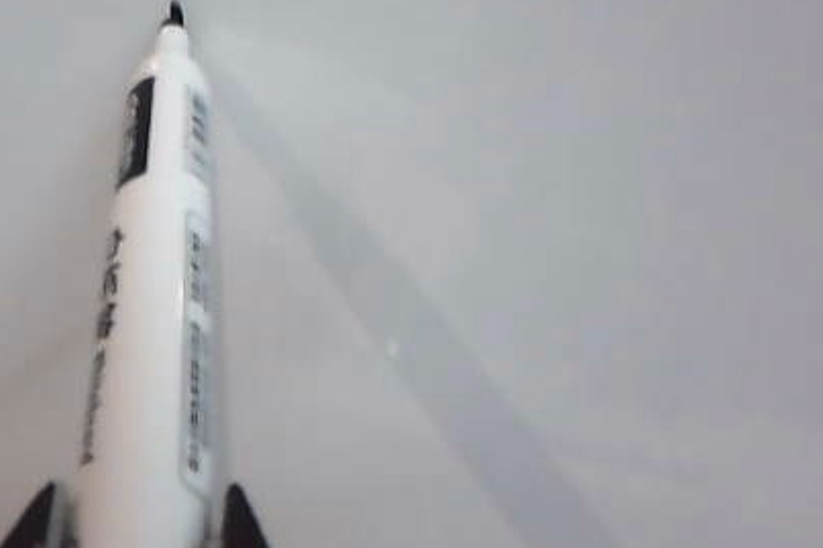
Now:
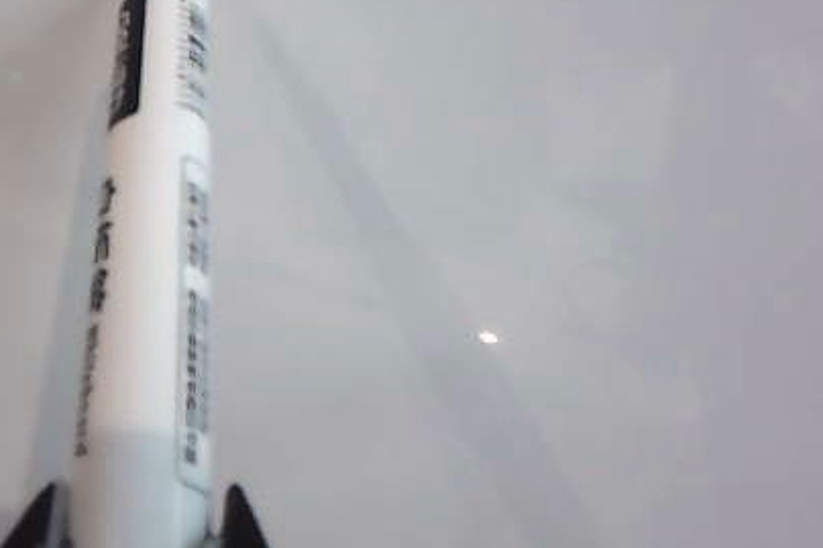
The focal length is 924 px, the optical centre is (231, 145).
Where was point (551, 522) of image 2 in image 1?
out of view
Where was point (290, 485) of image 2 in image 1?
out of view
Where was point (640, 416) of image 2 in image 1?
out of view
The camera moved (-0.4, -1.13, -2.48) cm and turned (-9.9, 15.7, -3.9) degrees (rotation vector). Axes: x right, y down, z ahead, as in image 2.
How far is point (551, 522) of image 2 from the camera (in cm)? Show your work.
Match in image 1: out of view, so can't triangulate
Depth by eye ≈ 20.9 cm
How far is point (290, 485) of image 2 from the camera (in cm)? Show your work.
Match in image 1: out of view, so can't triangulate
Depth by eye ≈ 22.1 cm
